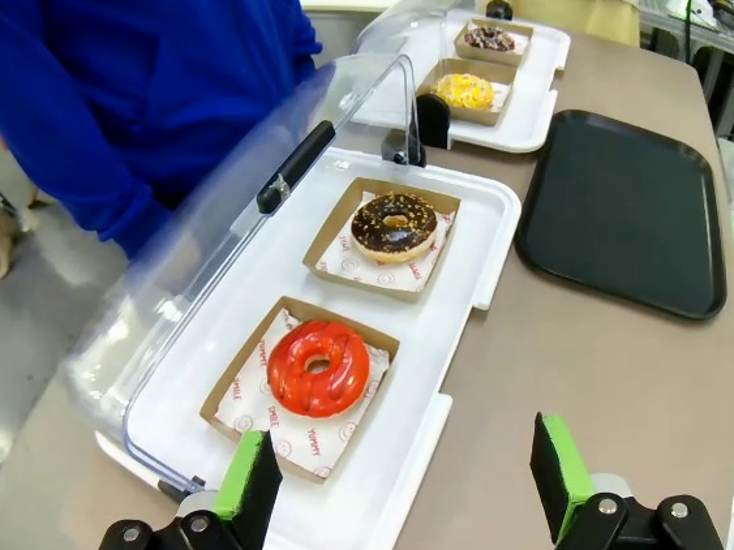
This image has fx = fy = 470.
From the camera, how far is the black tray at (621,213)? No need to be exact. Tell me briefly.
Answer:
Depth: 53 cm.
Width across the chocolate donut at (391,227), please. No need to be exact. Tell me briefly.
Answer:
About 9 cm.
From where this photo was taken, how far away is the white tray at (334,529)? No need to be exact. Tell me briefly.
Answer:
That's 35 cm.
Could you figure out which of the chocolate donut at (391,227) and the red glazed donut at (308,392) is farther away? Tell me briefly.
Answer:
The farther one is the chocolate donut.
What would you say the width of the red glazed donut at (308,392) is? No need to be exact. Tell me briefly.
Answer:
9 cm or so.
